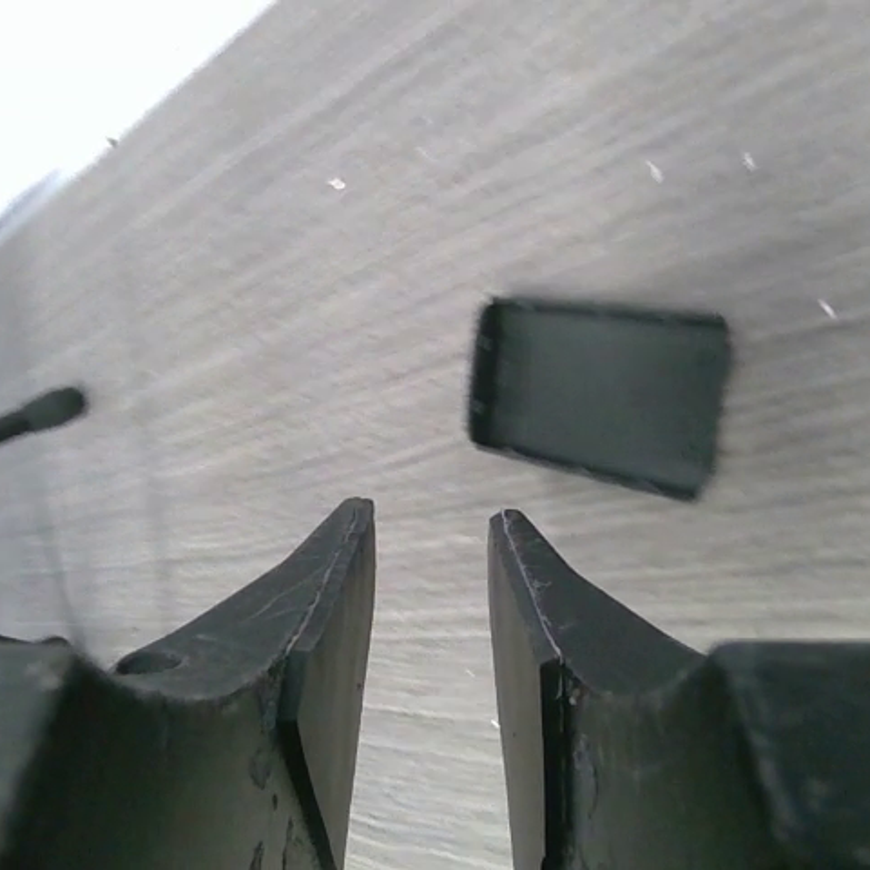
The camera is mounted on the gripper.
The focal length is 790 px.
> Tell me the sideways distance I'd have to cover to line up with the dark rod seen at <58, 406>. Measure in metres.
Left: 0.178 m
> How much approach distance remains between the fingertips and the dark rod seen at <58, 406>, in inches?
6.3 in
